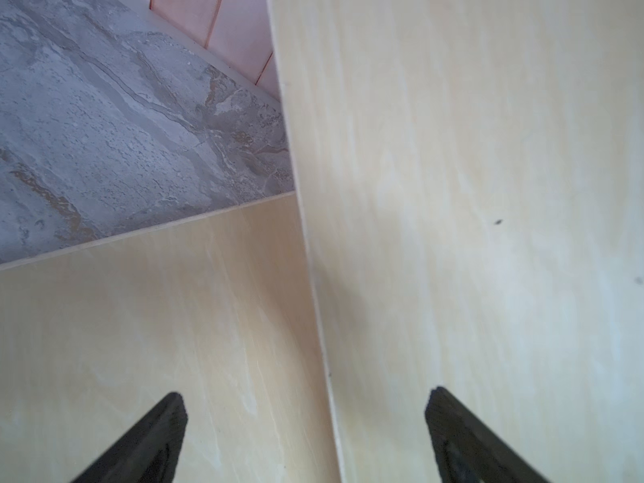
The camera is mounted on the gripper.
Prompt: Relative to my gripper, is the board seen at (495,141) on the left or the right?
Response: It's right for the board seen at (495,141).

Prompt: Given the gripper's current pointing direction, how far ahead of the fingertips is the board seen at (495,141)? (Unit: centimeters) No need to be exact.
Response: 5 centimeters ahead.

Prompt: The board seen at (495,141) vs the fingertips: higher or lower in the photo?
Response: In the photo, the board seen at (495,141) appears higher than the fingertips.

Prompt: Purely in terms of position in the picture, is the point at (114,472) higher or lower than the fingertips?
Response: The point at (114,472) is lower in the picture.

